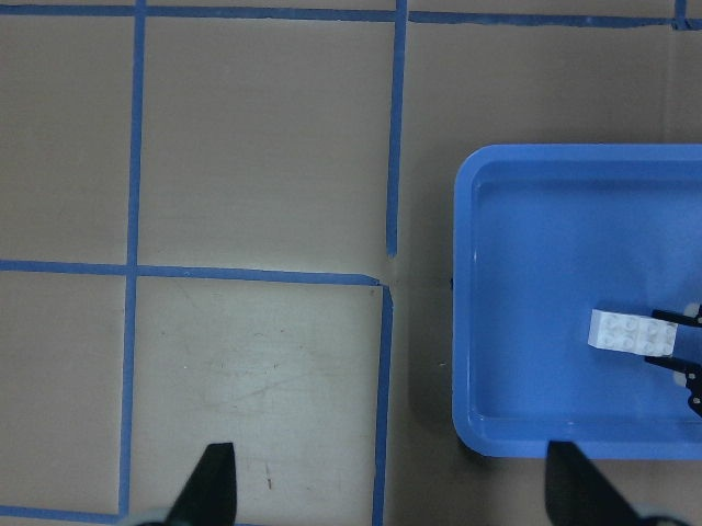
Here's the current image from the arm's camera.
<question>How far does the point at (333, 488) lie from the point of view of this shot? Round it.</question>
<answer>~19 in</answer>
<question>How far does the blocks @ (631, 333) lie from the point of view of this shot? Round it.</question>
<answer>~17 in</answer>
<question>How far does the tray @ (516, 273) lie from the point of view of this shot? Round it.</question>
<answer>~18 in</answer>
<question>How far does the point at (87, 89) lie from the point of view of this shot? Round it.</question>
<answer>~19 in</answer>
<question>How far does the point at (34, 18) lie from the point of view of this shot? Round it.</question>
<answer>~19 in</answer>
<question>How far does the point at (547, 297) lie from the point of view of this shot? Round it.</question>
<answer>~18 in</answer>
